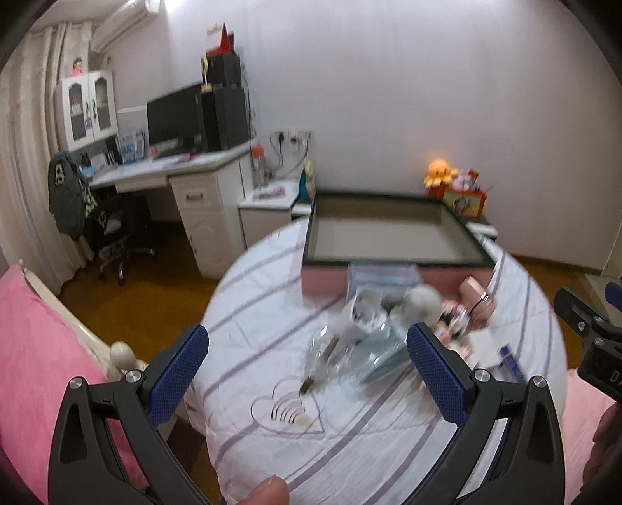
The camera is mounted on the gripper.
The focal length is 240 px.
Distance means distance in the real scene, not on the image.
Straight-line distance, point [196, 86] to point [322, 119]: 0.822 m.
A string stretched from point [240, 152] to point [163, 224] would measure 1.332 m.
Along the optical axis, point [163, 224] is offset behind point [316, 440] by 1.861 m.
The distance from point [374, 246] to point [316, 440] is 0.315 m.
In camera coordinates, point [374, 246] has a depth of 0.400 m.
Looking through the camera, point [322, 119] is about 1.256 m away.
